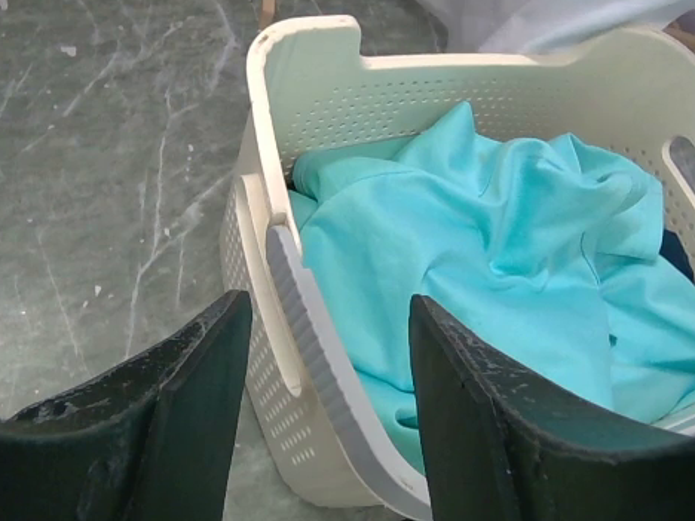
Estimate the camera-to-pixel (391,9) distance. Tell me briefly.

It's 64.8 cm away.

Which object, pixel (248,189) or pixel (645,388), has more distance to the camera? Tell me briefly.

It's pixel (645,388).

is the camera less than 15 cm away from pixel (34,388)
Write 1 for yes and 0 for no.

0

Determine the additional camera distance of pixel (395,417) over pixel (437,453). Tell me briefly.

Approximately 22.5 cm.

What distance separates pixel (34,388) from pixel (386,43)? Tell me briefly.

That's roughly 47.2 cm.

